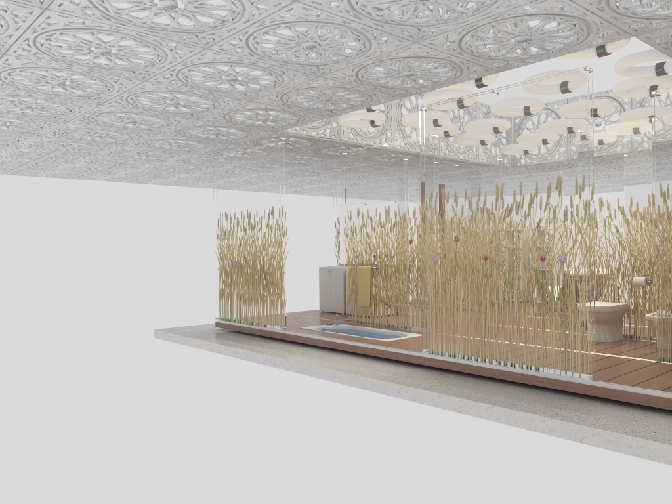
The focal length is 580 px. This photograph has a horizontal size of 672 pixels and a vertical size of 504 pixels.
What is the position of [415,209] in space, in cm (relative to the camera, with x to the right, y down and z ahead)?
(107, -58, 783)

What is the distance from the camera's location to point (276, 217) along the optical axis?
8.08 m

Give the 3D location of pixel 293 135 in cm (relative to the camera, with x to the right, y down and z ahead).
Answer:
(-63, -171, 856)

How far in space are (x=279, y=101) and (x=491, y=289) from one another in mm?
3129

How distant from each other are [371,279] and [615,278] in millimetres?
3178

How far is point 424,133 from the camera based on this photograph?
20.0 ft

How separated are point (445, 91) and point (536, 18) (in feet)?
9.89

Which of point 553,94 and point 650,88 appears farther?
point 650,88

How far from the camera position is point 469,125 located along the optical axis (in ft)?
18.6

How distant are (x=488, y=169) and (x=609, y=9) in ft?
5.76

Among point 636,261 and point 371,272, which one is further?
point 371,272

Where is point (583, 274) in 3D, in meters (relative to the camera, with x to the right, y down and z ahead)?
(2.06, 0.19, 4.85)

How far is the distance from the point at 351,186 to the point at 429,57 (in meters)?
3.77

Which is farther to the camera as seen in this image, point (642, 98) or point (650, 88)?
point (642, 98)

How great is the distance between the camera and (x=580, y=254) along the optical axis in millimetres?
4865

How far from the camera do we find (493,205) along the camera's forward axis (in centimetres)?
548

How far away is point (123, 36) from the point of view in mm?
4532

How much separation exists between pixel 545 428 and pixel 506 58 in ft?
10.3

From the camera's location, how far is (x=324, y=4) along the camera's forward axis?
3.98 metres

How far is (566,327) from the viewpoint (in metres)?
4.96

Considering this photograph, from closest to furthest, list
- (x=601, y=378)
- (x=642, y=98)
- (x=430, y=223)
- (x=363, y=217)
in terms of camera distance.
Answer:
(x=601, y=378) → (x=430, y=223) → (x=363, y=217) → (x=642, y=98)

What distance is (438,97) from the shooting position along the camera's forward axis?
7325 millimetres

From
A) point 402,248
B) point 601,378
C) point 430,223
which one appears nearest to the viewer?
point 601,378
